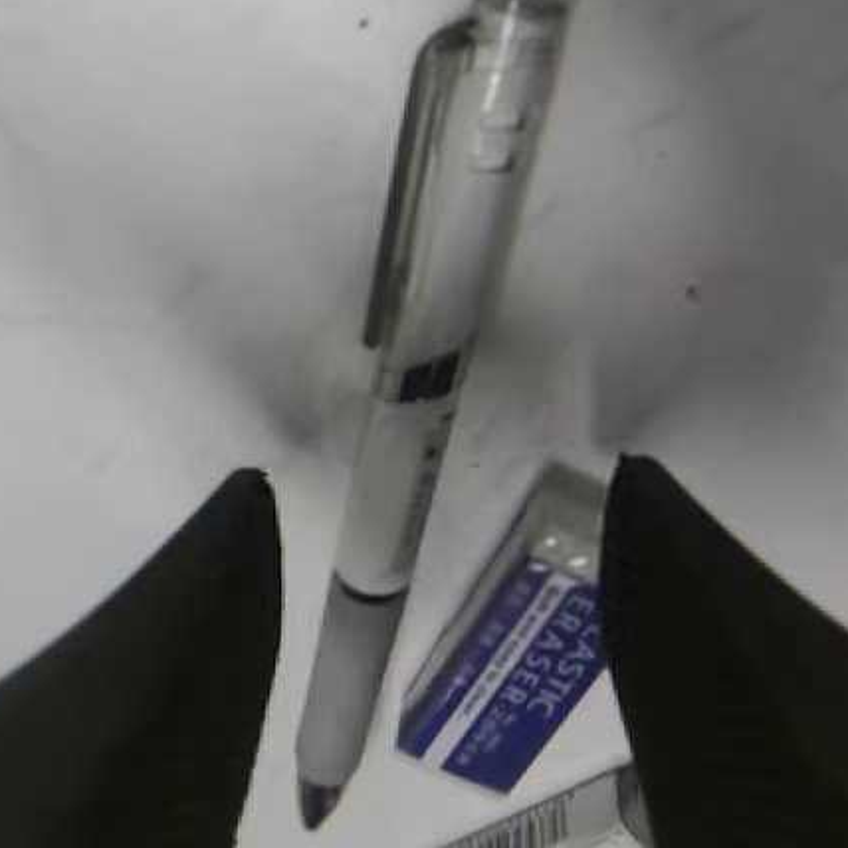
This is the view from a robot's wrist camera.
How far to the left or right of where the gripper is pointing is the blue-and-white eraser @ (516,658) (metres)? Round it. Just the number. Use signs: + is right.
+0.01
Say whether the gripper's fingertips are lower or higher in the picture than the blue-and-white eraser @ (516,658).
higher
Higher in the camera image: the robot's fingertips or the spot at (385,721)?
the robot's fingertips
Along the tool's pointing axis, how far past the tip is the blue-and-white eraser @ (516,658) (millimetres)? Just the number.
9
